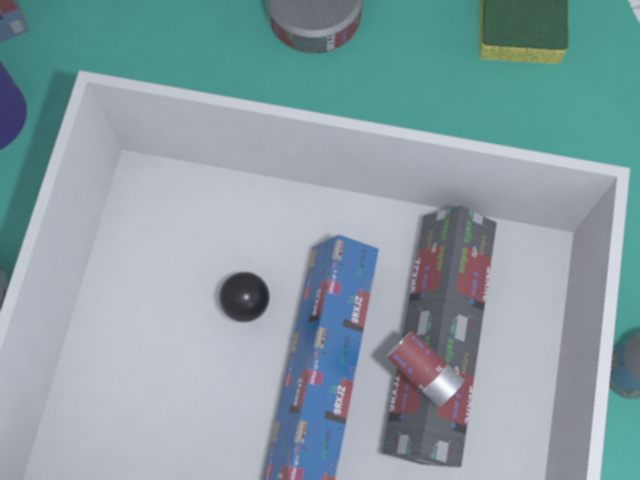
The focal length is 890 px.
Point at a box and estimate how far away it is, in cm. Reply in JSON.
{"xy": [446, 331], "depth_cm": 64.7}
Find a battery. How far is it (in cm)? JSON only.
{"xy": [425, 368], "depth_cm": 60.9}
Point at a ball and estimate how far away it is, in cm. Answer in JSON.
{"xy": [244, 297], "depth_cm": 67.3}
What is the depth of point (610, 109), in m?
0.768
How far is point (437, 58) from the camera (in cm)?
78.6
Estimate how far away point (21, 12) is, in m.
0.791
